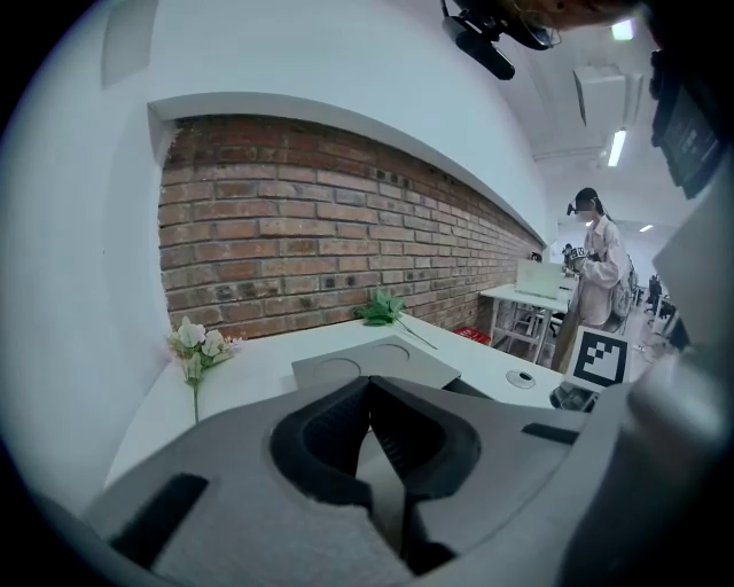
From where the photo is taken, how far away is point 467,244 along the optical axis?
0.972 metres

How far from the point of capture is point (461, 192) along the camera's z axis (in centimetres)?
87.8

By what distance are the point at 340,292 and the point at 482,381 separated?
1.572 ft

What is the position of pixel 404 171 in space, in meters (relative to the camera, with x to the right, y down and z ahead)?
(0.168, -0.523, 0.648)

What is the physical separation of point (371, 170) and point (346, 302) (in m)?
0.506

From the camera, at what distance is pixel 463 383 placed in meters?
0.238

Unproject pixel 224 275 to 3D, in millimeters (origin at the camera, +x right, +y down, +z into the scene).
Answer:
(-391, -46, 399)

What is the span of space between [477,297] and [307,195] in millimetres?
1260

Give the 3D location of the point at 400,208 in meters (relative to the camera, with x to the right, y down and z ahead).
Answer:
(0.147, -0.351, 0.670)

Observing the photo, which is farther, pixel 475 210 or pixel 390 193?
pixel 475 210

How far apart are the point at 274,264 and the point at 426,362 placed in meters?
0.466

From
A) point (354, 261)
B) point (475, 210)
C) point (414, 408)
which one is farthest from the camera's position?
point (475, 210)

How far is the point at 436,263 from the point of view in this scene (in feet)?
2.738

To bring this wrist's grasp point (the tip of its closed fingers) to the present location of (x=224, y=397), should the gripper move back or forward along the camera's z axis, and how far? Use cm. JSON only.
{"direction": "forward", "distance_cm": 12.6}

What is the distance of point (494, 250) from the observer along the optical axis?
1227mm

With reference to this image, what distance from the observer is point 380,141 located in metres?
0.512

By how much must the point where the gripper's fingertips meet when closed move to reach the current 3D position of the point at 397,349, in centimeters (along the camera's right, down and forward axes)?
(5.7, 6.3, 23.0)

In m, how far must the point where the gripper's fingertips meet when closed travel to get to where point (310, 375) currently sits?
0.198

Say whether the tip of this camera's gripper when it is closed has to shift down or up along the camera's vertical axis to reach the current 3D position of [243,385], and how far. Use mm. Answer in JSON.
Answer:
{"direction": "down", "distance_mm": 132}

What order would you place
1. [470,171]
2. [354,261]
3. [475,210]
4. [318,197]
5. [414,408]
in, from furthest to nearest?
[475,210], [470,171], [354,261], [318,197], [414,408]

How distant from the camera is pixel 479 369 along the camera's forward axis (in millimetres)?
321

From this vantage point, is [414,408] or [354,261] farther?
[354,261]

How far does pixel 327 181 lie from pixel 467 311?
113.0cm

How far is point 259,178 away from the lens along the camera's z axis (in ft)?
1.314

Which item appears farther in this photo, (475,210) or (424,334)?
(475,210)

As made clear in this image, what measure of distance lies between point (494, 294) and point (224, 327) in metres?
1.487

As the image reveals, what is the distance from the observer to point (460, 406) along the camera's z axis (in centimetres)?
5.9
